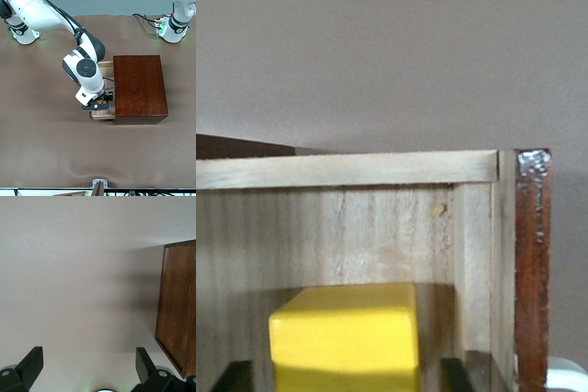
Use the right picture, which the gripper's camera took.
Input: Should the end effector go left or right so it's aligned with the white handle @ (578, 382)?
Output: right
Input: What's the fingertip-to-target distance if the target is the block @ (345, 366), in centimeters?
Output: 1.9
